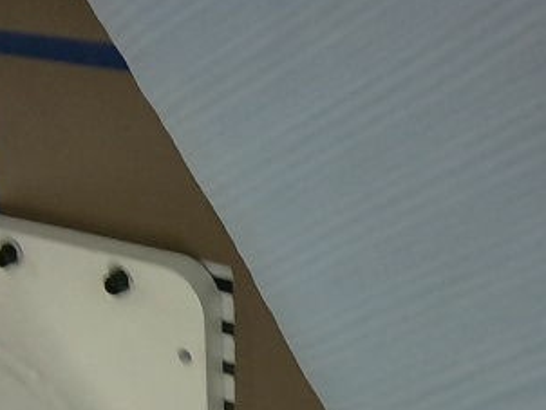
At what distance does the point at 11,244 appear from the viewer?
384 mm

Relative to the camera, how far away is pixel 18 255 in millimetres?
385

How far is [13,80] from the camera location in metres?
0.366

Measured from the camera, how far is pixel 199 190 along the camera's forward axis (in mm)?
340

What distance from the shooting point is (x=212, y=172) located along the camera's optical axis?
1.071 ft

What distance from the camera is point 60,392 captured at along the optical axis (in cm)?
40.6

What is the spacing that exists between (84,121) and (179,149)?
2.05 inches

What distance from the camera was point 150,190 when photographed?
1.154 feet

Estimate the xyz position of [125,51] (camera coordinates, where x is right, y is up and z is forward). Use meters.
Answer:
(-0.056, 0.059, 0.328)

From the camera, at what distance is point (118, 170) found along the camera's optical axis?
1.169ft

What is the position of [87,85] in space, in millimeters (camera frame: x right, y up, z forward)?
(-76, 48, 349)

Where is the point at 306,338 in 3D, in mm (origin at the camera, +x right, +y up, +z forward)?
(13, -53, 331)

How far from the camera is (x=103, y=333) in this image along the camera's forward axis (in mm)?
380
